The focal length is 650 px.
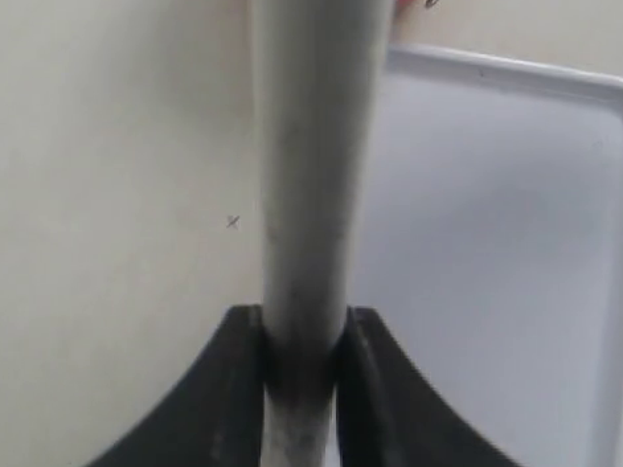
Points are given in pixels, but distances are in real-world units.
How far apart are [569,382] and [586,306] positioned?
44 millimetres

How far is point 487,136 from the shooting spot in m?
0.389

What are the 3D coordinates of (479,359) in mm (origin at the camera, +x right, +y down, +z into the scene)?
(96, 72, 384)

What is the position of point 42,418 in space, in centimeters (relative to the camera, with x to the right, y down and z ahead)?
(-15.5, 10.6, 38.6)

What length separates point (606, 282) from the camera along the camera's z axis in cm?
38.5

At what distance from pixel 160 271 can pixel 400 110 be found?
173 mm

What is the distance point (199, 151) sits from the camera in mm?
390

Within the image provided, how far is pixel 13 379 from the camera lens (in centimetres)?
38.7

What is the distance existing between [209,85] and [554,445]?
0.288m

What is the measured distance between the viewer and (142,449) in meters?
0.073

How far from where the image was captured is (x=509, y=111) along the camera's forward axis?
0.389 meters

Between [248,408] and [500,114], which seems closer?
[248,408]

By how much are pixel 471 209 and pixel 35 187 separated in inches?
10.29

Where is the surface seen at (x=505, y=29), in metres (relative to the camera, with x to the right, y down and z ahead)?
(0.118, -0.124, 0.391)

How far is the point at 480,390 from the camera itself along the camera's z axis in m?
0.383

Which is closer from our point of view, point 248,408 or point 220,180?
point 248,408

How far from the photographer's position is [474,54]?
1.263 feet

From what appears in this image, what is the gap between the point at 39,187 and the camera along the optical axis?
0.390m

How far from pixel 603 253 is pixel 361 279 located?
141mm

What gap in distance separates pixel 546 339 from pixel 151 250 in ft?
0.773

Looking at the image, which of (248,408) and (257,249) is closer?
(248,408)
